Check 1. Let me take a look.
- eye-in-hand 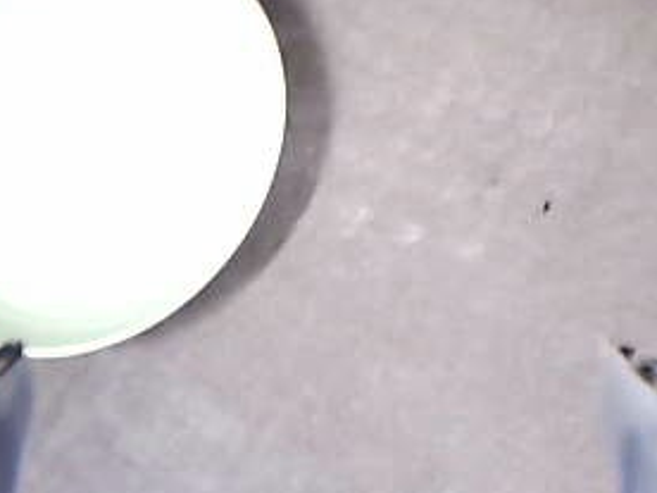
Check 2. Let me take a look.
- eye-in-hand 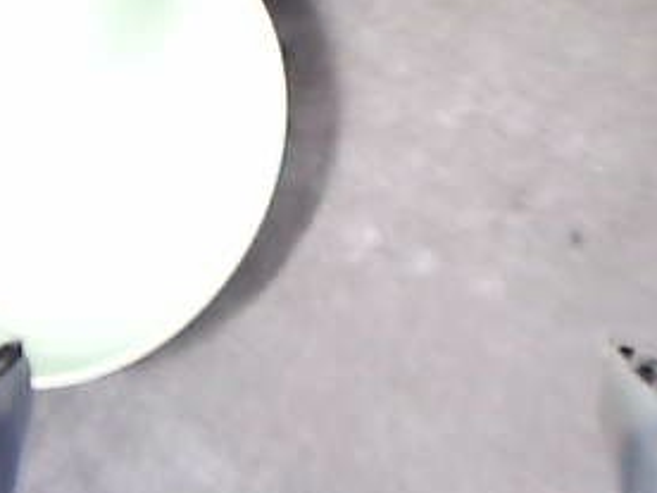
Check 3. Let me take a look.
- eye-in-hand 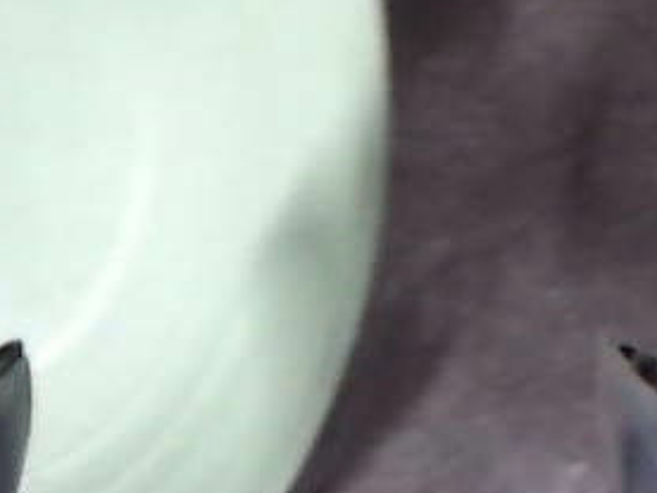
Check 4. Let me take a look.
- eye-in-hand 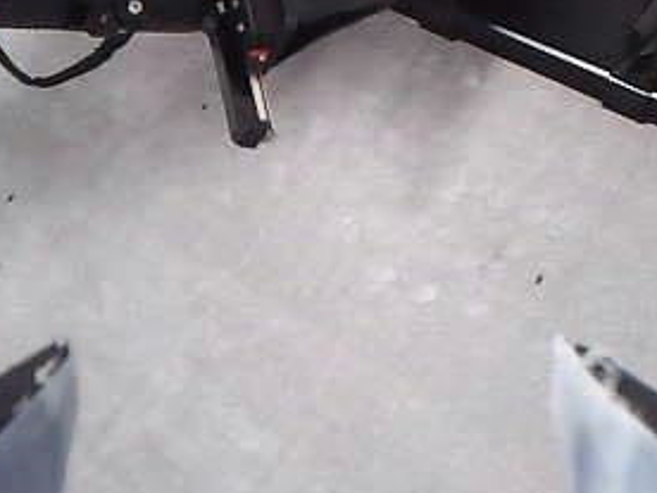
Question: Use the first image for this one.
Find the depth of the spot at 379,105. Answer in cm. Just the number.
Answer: 45.6

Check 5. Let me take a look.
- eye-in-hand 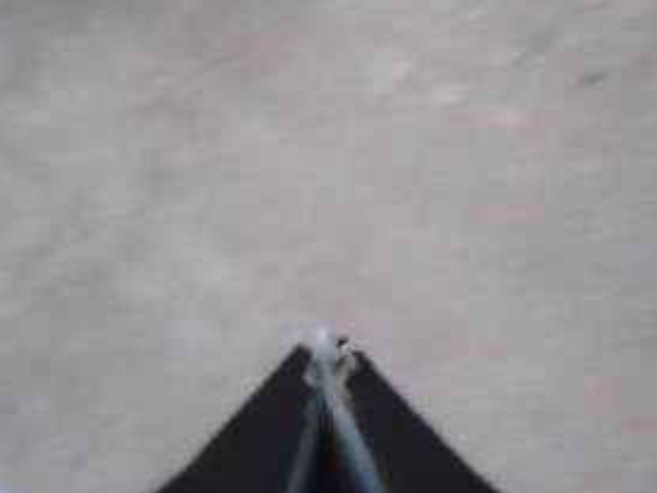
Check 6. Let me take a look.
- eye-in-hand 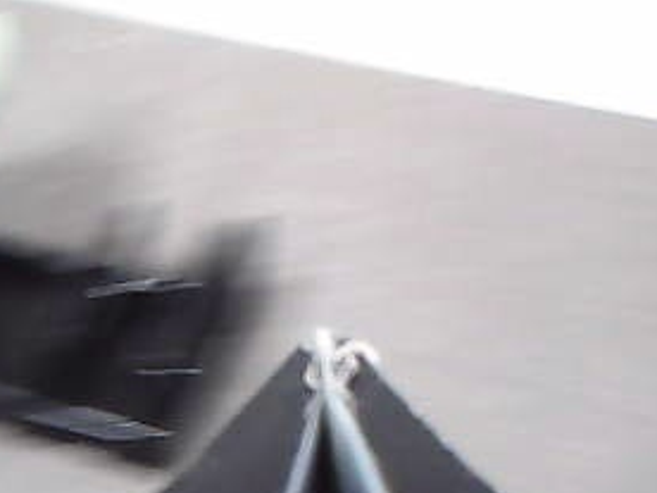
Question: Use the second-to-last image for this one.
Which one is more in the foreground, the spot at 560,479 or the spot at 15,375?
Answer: spot at 560,479

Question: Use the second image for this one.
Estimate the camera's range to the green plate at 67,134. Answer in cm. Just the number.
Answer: 45.8

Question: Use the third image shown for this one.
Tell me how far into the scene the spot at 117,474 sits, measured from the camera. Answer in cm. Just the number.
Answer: 17.8

